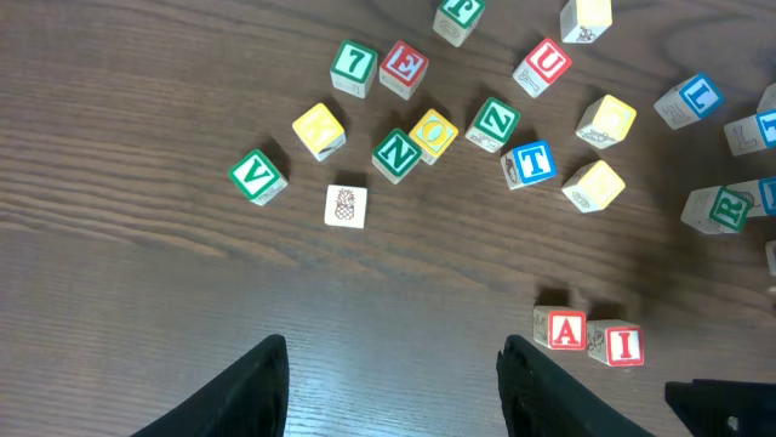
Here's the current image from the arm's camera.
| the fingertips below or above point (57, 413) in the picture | above |
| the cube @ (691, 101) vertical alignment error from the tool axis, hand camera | up 1.7 centimetres |
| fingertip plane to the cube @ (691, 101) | 26.7 centimetres |
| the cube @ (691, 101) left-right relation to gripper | right |
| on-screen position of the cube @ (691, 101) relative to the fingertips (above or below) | above |
